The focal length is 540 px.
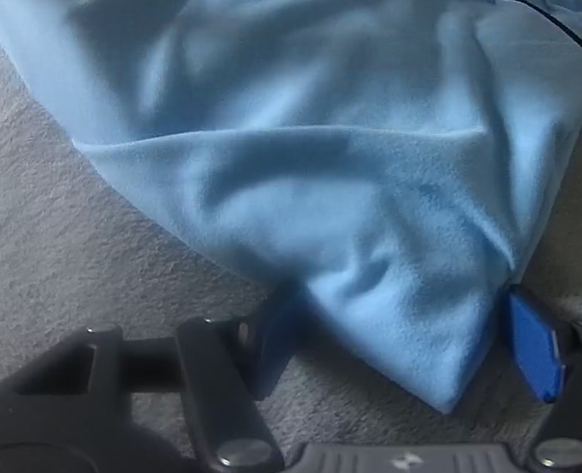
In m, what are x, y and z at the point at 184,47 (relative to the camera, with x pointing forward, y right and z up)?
(0.193, -0.042, 0.069)

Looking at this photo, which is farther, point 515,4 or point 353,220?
point 515,4

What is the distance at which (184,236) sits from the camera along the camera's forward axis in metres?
0.165

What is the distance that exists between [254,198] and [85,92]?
80 millimetres

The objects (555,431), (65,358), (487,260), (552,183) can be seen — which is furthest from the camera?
(552,183)

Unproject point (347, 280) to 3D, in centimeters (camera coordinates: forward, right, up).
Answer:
(14.2, 1.5, -1.2)

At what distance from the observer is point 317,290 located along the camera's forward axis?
0.477 feet

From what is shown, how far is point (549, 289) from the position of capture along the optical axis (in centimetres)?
16.0

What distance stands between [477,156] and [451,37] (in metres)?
0.071

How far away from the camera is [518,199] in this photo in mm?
150

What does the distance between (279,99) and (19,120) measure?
0.108 meters

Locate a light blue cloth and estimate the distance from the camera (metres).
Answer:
(314, 80), 0.183 metres

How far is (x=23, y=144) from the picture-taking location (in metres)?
0.187

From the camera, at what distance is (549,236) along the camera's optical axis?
0.558ft

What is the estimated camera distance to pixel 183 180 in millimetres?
163

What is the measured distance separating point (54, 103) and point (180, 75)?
0.176 ft

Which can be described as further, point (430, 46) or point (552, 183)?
point (430, 46)

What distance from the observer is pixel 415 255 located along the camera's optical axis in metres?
0.139
